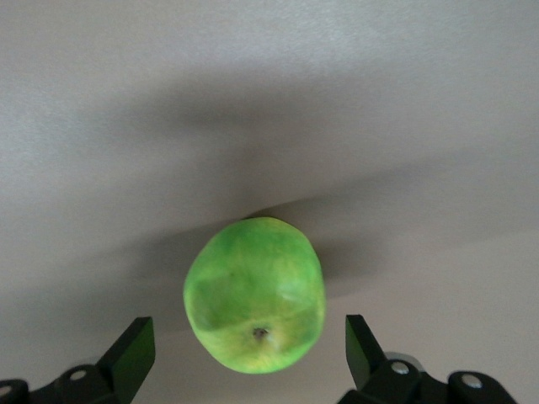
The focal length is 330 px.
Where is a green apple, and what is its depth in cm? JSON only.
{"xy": [255, 298], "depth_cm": 15.7}
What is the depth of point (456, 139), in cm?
18.5
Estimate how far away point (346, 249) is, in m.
0.215
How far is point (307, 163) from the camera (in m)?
0.193
